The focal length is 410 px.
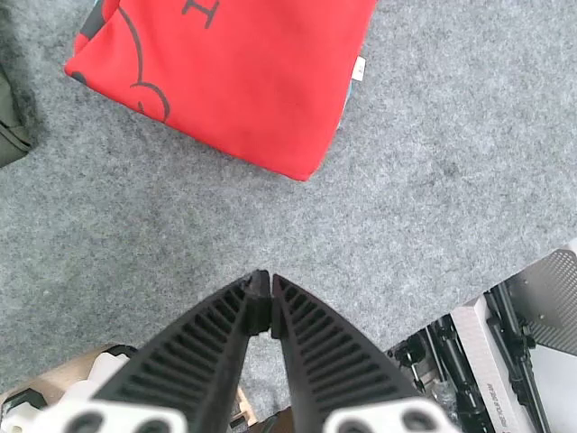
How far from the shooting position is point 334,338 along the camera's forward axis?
9.8 cm

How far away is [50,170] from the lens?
0.231 meters

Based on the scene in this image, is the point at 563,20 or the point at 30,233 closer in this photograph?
the point at 30,233

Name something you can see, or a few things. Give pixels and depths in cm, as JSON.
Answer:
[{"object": "red shirt", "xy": [233, 72], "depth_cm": 22.8}]

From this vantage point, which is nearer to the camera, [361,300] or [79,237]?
[79,237]

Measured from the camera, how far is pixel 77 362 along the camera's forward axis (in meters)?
0.237

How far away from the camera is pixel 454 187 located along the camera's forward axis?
307 millimetres

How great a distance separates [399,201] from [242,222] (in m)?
0.116

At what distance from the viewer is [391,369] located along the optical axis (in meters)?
0.087

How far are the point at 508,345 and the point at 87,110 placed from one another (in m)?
0.928

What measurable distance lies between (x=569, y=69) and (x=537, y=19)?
49 millimetres

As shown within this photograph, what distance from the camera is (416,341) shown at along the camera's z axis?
100.0 centimetres

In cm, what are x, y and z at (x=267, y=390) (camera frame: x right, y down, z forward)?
(-1.2, 11.6, 26.9)

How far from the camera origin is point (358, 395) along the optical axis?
81mm

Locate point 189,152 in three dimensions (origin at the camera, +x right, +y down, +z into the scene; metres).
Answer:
(-0.059, -0.037, 0.252)

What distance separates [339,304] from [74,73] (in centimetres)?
21.1

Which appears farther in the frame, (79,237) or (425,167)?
(425,167)

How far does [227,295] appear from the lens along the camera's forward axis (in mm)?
118
